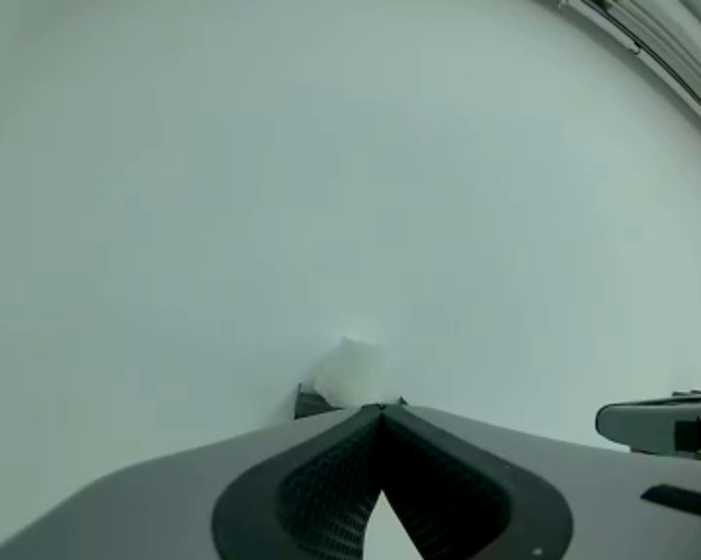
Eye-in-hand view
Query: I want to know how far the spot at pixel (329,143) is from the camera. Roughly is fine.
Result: 53 cm.
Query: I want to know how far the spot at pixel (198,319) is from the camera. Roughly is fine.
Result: 46 cm.
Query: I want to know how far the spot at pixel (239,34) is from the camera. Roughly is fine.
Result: 54 cm.
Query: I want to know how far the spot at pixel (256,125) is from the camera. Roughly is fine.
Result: 52 cm.
